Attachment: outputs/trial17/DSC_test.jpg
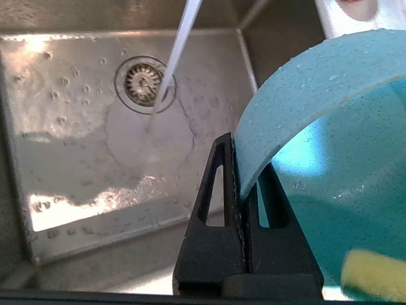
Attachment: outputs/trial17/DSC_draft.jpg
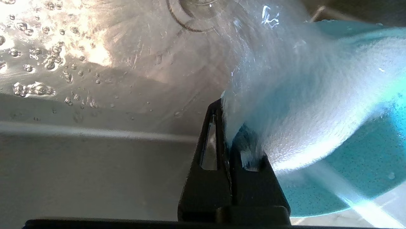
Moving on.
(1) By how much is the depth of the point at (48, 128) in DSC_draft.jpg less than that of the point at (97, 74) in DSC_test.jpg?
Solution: 23 centimetres
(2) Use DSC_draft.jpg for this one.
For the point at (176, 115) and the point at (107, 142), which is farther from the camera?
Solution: The point at (176, 115)
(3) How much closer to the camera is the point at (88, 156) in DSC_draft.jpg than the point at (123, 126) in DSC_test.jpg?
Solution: 21 centimetres
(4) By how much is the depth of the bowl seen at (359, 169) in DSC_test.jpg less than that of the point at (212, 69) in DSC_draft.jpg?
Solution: 20 centimetres
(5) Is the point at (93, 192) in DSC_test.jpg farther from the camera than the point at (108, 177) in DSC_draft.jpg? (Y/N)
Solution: Y
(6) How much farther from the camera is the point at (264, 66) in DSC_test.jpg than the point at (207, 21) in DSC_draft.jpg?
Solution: 28 centimetres
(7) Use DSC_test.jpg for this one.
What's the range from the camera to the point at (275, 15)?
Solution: Approx. 52 centimetres
